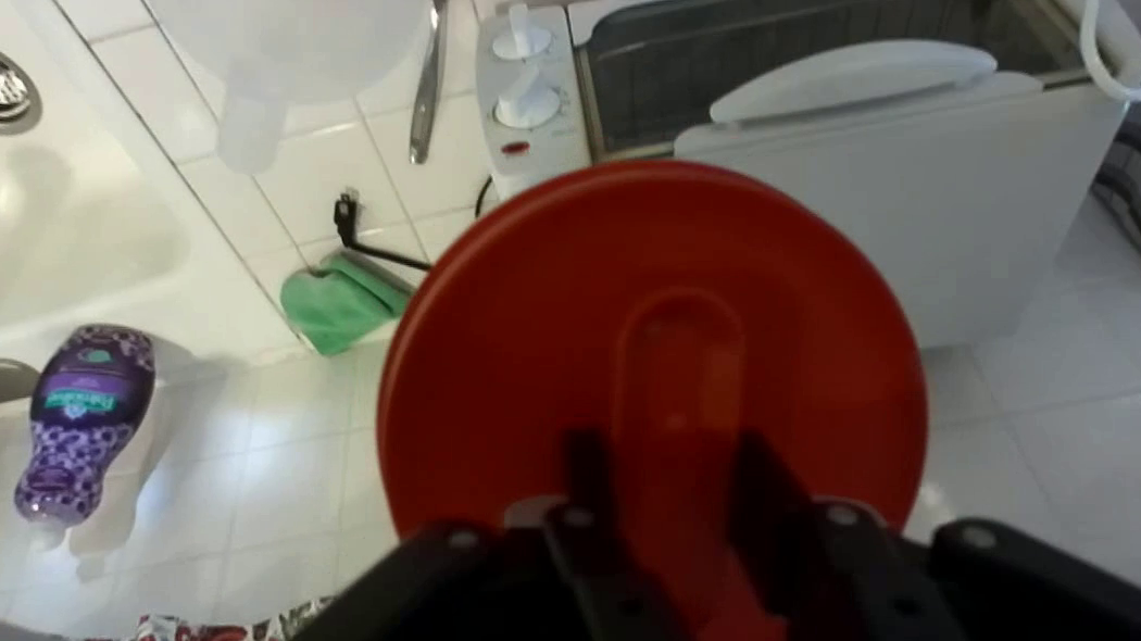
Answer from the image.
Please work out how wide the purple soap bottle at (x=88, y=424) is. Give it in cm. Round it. ~10 centimeters
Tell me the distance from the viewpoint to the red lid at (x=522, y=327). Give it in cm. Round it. ~15 centimeters
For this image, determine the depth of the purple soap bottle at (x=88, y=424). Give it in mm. ~740 millimeters
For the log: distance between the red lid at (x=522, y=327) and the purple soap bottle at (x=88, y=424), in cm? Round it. ~71 centimeters
